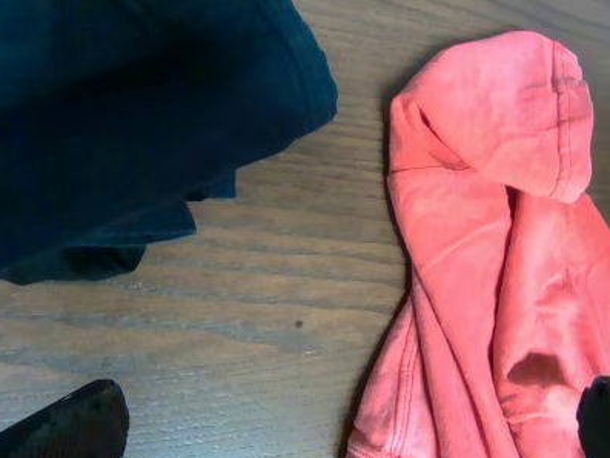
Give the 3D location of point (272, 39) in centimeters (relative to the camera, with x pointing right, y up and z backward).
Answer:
(-0.9, 5.3, -14.2)

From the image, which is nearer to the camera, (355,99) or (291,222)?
(291,222)

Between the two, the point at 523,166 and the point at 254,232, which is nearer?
the point at 254,232

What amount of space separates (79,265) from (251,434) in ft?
0.354

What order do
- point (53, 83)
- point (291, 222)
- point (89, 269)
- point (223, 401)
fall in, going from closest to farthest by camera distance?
point (53, 83) → point (89, 269) → point (223, 401) → point (291, 222)

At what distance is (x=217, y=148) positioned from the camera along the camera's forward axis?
0.478 feet

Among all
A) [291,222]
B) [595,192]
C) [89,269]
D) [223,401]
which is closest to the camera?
[89,269]

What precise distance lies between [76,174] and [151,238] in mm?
61

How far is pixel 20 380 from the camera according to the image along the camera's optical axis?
0.210 meters

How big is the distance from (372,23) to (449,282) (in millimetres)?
155

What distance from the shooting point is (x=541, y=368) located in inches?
9.97

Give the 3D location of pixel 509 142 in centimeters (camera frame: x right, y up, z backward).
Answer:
(11.5, 4.9, -26.9)

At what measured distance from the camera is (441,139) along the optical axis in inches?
10.34

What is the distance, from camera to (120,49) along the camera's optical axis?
0.414ft

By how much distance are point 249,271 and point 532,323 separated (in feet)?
0.507

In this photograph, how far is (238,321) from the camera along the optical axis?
0.786 ft

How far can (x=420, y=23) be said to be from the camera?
0.976 ft

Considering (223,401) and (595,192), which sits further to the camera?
(595,192)

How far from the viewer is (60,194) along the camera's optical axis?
0.135m

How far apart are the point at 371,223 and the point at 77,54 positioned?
0.175m

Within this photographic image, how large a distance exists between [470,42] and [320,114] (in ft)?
0.603

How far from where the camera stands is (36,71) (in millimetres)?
122

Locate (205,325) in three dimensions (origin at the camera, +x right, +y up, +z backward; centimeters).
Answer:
(-4.5, -4.4, -23.5)
